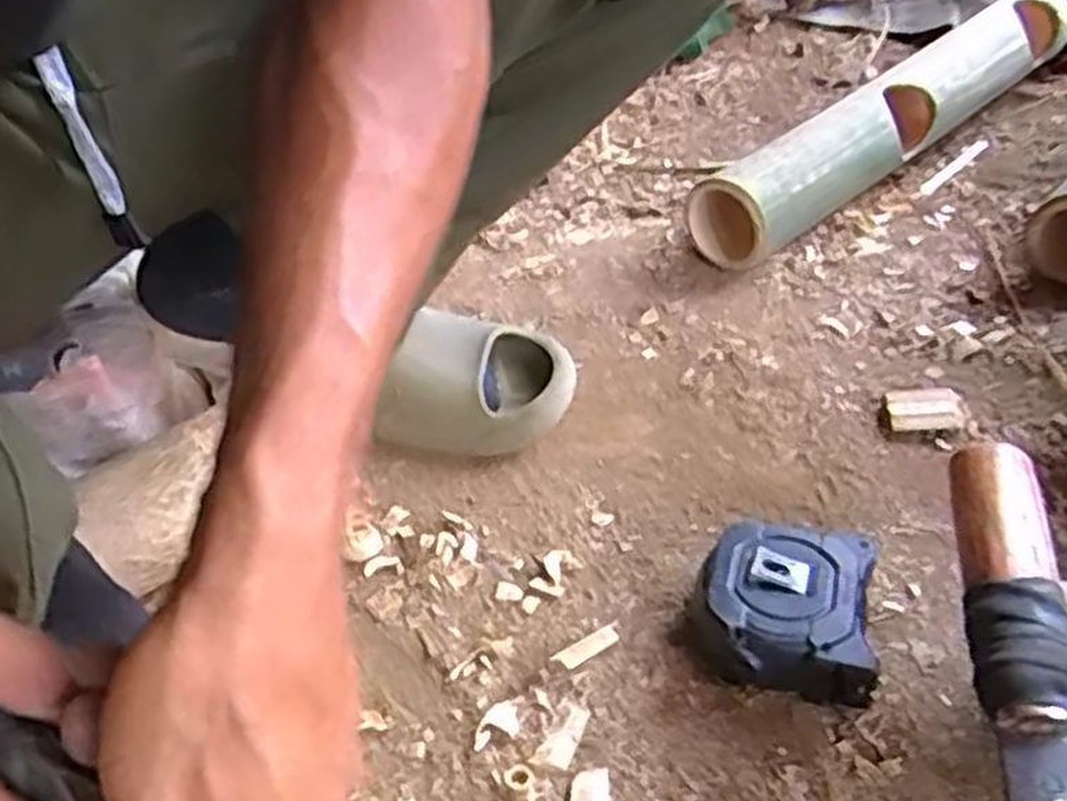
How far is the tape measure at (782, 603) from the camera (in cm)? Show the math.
Endpoints: (685, 617), (866, 616)
Actual size ~ 8.5 cm
Apparent size = sqrt((866 - 685)**2 + (617 - 616)**2) = 181 px
Focal length ~ 960 px
Distance from the camera = focal length * actual size / apparent size = 960 * 8.5 / 181 = 45.1 cm
